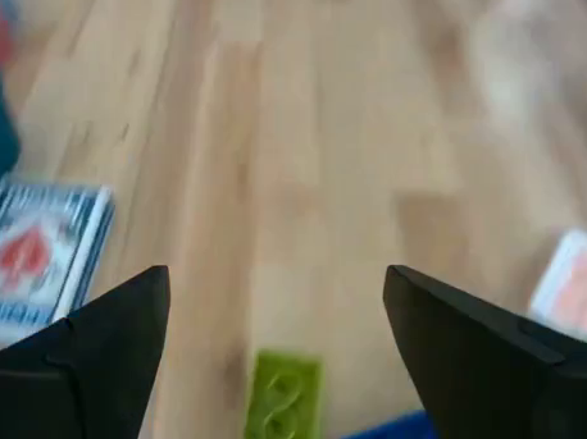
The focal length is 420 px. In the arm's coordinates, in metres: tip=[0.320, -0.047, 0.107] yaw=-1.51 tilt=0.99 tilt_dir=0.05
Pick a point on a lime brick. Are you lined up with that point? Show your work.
Lime brick: at (281, 392)
Spot straight below the gripper: (268, 391)
Gap right in the image ≈ 0.006 m
Gap up in the image ≈ 0.000 m
Image right, in the arm's axes = (cos(yaw), sin(yaw)) = (cos(-1.51), sin(-1.51)) = (0.061, -0.998)
Image up, in the arm's axes = (-sin(yaw), cos(yaw)) = (0.998, 0.061)
Move = gap right × image right + gap up × image up = 0.006 × (0.061, -0.998) + 0.000 × (0.998, 0.061) = (0.000, -0.006) m
Target = tip + move = (0.320, -0.047) + (0.000, -0.006) = (0.320, -0.053) m
Distance to move = √(0.000² + (-0.006)²) = 0.006 m
Lined up (within 0.02 m)? 0.006 < 0.02, so yes
